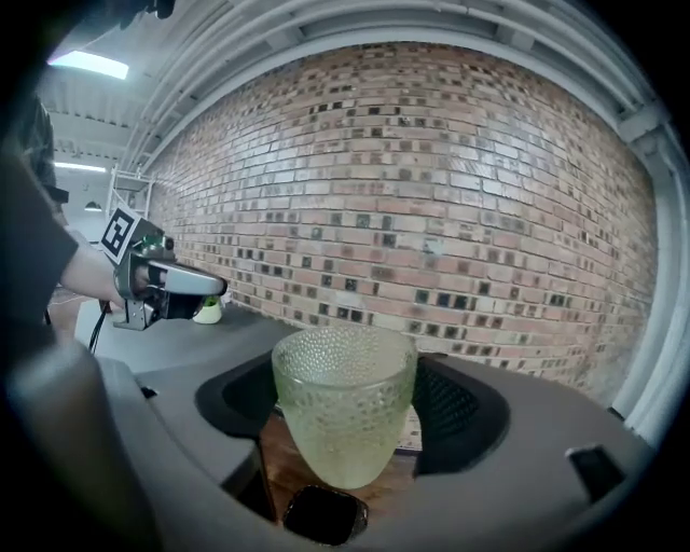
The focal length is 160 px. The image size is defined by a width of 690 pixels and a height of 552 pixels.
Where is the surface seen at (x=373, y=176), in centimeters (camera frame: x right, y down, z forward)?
(9.7, -34.9, 53.7)

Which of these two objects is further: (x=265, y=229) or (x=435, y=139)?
(x=265, y=229)

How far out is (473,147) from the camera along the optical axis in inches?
16.47

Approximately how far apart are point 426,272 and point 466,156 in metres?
0.456

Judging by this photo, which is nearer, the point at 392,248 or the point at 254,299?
the point at 392,248

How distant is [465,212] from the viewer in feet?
1.530

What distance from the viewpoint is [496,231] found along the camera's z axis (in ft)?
1.442

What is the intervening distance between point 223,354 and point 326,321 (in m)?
0.396

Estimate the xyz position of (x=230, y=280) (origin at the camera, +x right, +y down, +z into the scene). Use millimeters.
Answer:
(-652, 50, 795)

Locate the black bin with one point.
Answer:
(320,515)

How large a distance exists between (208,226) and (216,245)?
0.152 m

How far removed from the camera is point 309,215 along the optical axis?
620 mm

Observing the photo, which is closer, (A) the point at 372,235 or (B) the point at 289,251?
(A) the point at 372,235

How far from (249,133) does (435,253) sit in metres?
1.137

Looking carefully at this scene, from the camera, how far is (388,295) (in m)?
0.571

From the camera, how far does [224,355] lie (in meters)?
0.419

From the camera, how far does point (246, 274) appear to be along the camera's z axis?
752mm

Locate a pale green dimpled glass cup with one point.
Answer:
[346,415]

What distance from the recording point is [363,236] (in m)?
0.573
